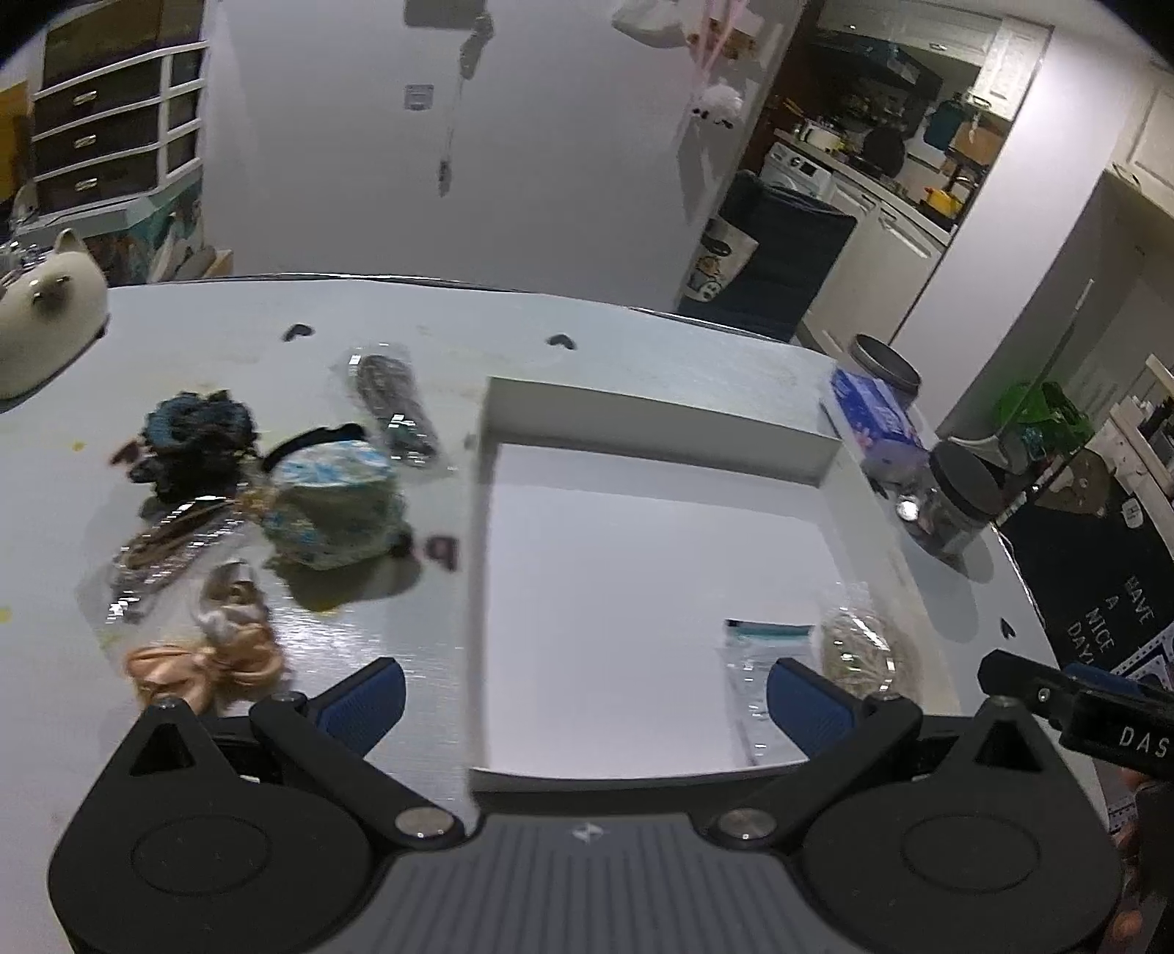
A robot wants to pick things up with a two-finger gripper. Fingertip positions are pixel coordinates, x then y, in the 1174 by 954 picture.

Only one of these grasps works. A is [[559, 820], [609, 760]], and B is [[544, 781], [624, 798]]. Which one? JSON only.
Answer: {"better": "A", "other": "too_narrow"}

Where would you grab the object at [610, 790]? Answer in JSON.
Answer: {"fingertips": [[623, 767], [627, 811]]}

